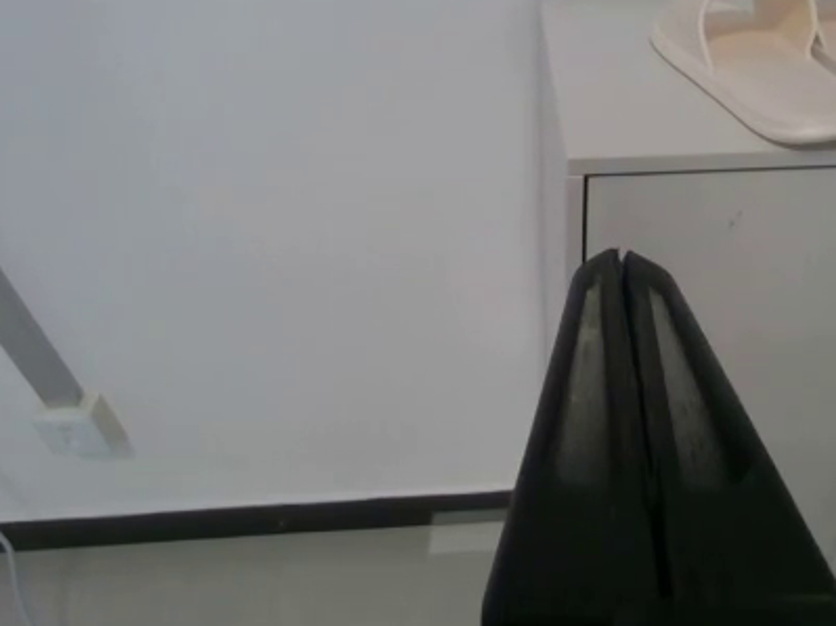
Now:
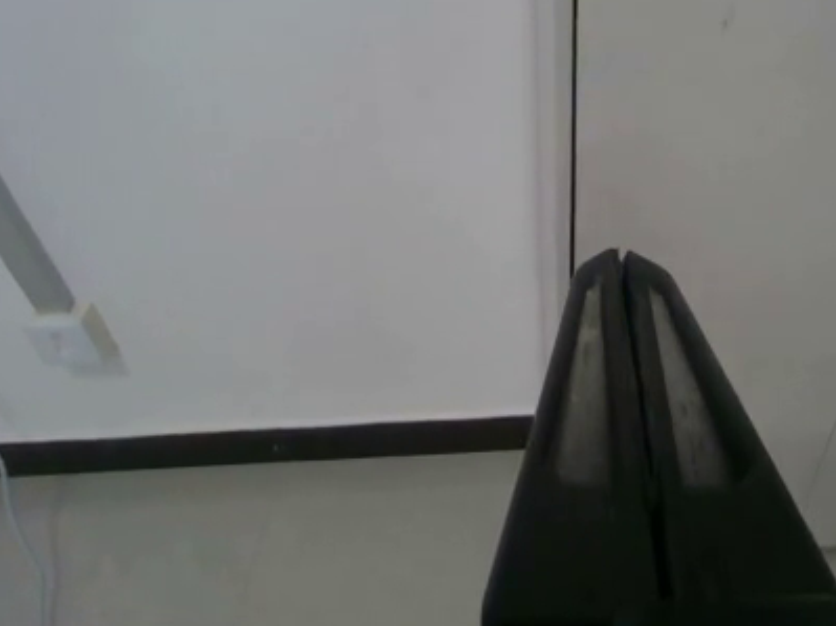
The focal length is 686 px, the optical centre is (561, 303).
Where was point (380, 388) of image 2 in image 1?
[384, 467]
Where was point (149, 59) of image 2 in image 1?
[157, 178]
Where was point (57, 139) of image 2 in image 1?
[66, 250]
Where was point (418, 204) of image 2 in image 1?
[422, 304]
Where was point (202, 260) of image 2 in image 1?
[208, 356]
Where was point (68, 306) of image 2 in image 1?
[76, 400]
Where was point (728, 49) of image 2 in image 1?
[734, 247]
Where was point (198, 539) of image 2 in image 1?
[203, 616]
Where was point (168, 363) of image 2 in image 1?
[174, 447]
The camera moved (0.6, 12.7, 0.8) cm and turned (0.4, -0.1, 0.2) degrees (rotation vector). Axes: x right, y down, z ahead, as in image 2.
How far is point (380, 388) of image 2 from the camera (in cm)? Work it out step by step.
Match in image 1: (384, 467)
Lens distortion: small
Corrected for the turn = (384, 467) rotated by (-0.4, 0.1, -0.2) degrees = (386, 473)
Parallax in y = 473 - 388 = 85 px
Pixels from centre = 473 - 303 = 170 px
Depth = (focal length * move down - pixels from centre * move ahead) / parallax = (686 * 12.7 - 170 * 0.8) / 85 = (8712.2 - 136) / 85 = 8576.2 / 85 = 100.9 cm
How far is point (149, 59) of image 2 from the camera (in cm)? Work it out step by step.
Match in image 1: (157, 178)
Lens distortion: small
Corrected for the turn = (157, 178) rotated by (-0.4, 0.1, -0.2) degrees = (159, 184)
Parallax in y = 184 - 59 = 125 px
Pixels from centre = 184 - 303 = -119 px
Depth = (focal length * move down - pixels from centre * move ahead) / parallax = (686 * 12.7 - (-119) * 0.8) / 125 = (8712.2 - (-95.2)) / 125 = 8807.4 / 125 = 70.5 cm
